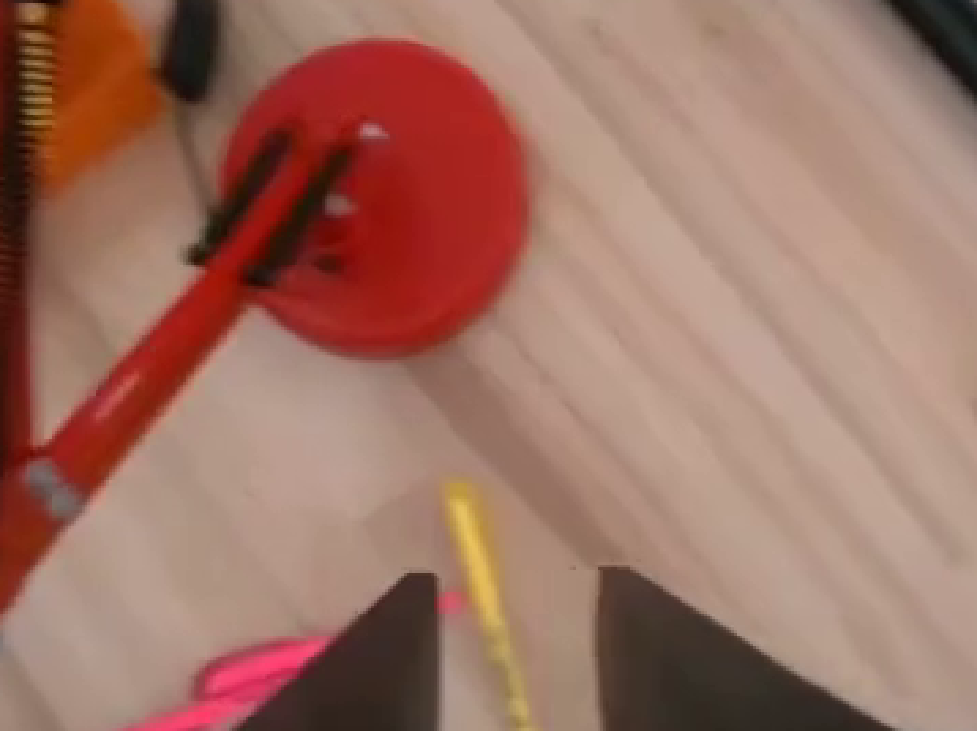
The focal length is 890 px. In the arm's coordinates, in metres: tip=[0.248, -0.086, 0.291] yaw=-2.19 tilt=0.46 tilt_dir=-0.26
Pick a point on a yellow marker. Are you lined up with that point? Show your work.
Yellow marker: pixel (459, 495)
Spot straight below the gripper: (575, 539)
Error right in the picture ~ -0.053 m
Error up in the picture ~ 0.021 m
Picture right, in the arm's axes = (cos(yaw), sin(yaw)) = (cos(-2.19), sin(-2.19)) = (-0.580, -0.814)
Picture up, in the arm's axes = (-sin(yaw), cos(yaw)) = (0.814, -0.580)
Move = error right * picture right + error up * picture up = -0.053 * (-0.580, -0.814) + 0.021 * (0.814, -0.580) = (0.048, 0.031) m
Target = tip + move = (0.248, -0.086) + (0.048, 0.031) = (0.296, -0.055) m
Length of the move = sqrt(0.048**2 + 0.031**2) = 0.057 m
Lined up (within 0.02 m)? 0.057 >= 0.02, so no
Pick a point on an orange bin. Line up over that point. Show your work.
Orange bin: pixel (107, 94)
Spot straight below the gripper: (575, 539)
Error right in the picture ~ -0.207 m
Error up in the picture ~ 0.204 m
Picture right, in the arm's axes = (cos(yaw), sin(yaw)) = (cos(-2.19), sin(-2.19)) = (-0.580, -0.814)
Picture up, in the arm's axes = (-sin(yaw), cos(yaw)) = (0.814, -0.580)
Move = error right * picture right + error up * picture up = -0.207 * (-0.580, -0.814) + 0.204 * (0.814, -0.580) = (0.286, 0.050) m
Target = tip + move = (0.248, -0.086) + (0.286, 0.050) = (0.534, -0.036) m
Length of the move = sqrt(0.286**2 + 0.050**2) = 0.290 m
Lined up already (within 0.02 m)? 0.290 >= 0.02, so no
